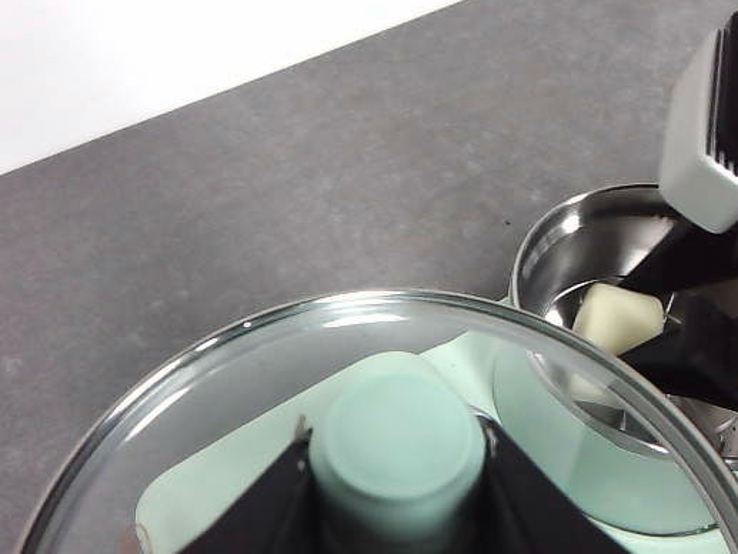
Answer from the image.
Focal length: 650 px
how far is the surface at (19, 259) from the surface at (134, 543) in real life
41.8 cm.
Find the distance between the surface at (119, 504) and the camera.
16.0 cm.
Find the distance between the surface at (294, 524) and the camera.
8.9 cm.
